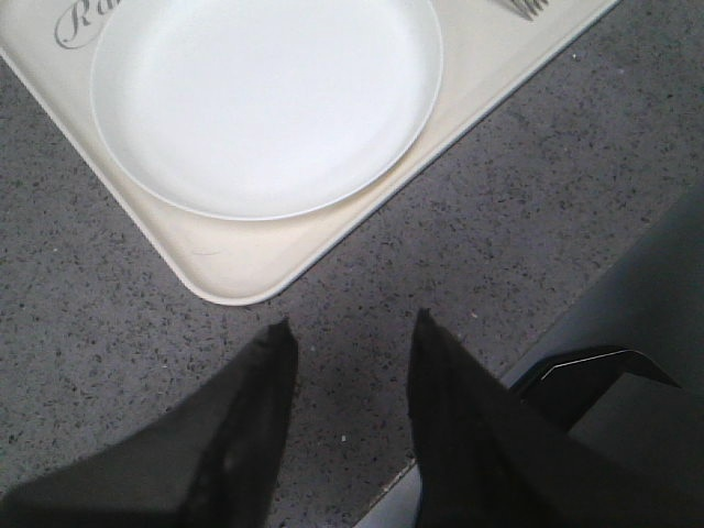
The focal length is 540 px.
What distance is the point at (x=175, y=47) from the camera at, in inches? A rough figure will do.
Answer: I'd estimate 12 inches.
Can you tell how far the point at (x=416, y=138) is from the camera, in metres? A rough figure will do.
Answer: Somewhere near 0.27 metres.
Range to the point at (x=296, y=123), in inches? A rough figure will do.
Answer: It's roughly 11 inches from the lens.
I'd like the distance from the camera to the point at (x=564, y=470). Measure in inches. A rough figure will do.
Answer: It's about 3 inches away.
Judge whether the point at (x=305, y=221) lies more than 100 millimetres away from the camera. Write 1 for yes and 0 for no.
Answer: 1
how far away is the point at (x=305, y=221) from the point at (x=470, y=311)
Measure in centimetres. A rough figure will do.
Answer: The distance is about 9 centimetres.
